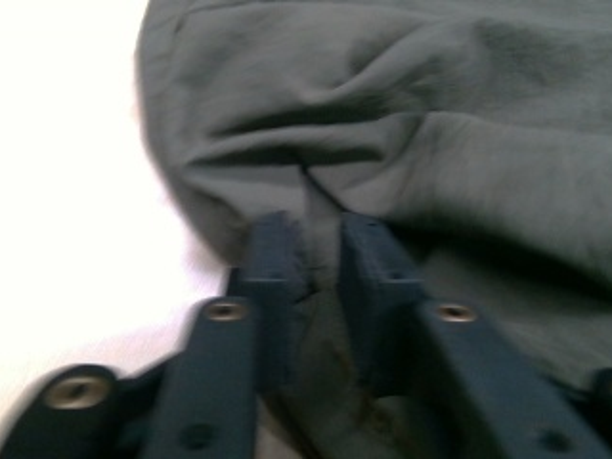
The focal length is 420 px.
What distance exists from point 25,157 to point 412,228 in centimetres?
12.0

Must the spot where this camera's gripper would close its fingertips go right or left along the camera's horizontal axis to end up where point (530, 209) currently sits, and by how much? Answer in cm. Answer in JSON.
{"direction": "right", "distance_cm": 6.0}

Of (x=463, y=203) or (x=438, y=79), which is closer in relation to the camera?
(x=463, y=203)

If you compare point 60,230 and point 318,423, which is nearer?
point 318,423

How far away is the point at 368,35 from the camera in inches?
6.37

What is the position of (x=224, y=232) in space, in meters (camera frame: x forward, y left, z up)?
(0.106, 0.021, -0.001)

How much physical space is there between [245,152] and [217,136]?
0.039ft

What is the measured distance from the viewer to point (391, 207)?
0.13 meters

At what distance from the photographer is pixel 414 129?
14.6 cm

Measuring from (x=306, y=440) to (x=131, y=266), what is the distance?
0.07m

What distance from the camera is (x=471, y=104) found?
0.16 meters

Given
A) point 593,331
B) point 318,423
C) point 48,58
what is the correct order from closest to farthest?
point 318,423, point 593,331, point 48,58

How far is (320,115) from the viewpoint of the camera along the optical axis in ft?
0.46

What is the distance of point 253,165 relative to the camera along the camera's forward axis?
0.13m

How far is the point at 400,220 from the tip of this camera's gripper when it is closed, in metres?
0.03

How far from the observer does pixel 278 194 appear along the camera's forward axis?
0.398 feet

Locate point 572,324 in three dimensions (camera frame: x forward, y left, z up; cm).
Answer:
(11.2, -6.9, -2.5)

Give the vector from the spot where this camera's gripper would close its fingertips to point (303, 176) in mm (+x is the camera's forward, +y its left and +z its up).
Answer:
(22, 3, 25)

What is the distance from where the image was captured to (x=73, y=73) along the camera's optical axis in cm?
14.3

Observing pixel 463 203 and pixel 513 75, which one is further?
pixel 513 75

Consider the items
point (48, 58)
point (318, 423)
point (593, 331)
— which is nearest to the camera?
point (318, 423)

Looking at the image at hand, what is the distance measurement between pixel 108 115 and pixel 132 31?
51mm

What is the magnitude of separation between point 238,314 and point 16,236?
8.1cm

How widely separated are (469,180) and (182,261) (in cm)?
8.5

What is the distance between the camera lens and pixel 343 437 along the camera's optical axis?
8.3cm

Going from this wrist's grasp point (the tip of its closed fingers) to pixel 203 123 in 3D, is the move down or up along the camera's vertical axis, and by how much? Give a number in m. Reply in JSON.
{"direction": "up", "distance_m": 0.042}

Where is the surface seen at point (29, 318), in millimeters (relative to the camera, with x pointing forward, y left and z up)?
(100, 70, -23)
